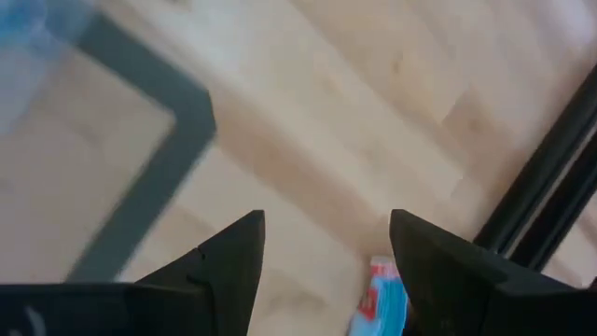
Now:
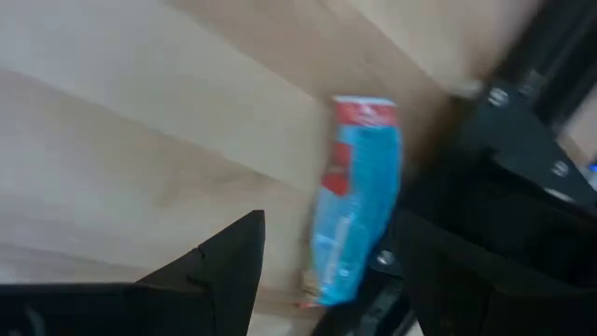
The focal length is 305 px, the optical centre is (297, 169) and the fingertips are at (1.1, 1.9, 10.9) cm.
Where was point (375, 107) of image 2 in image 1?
[392, 267]
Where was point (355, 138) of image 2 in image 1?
[381, 285]
